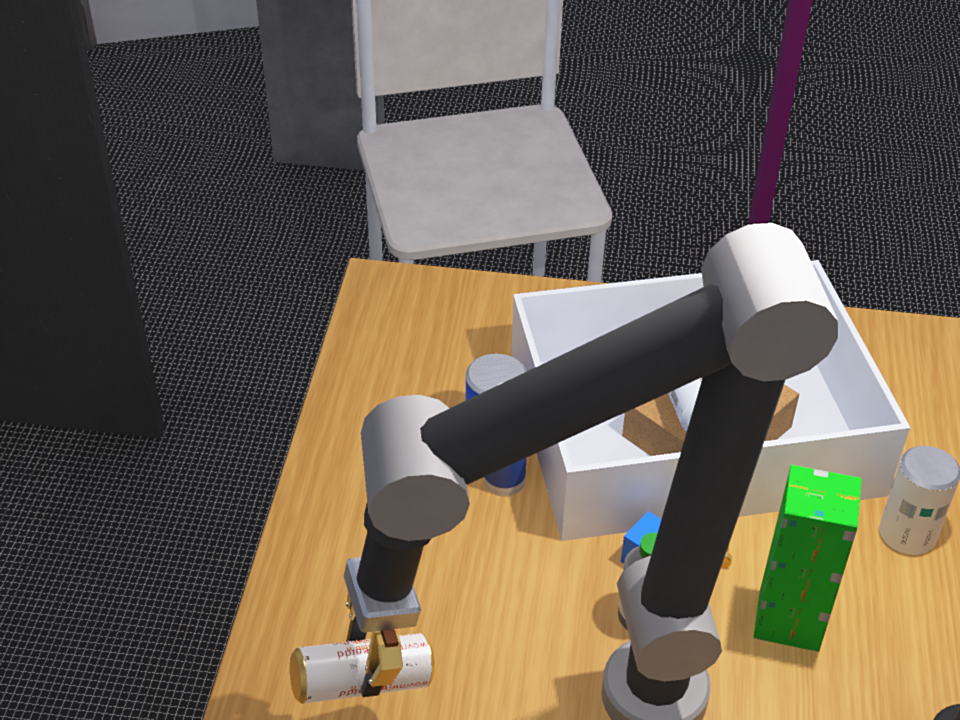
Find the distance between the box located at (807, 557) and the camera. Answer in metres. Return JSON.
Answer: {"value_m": 1.43}
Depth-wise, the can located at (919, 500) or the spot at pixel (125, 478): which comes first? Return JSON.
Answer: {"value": "can located at (919, 500)"}
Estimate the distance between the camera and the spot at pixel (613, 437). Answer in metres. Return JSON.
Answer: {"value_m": 1.75}
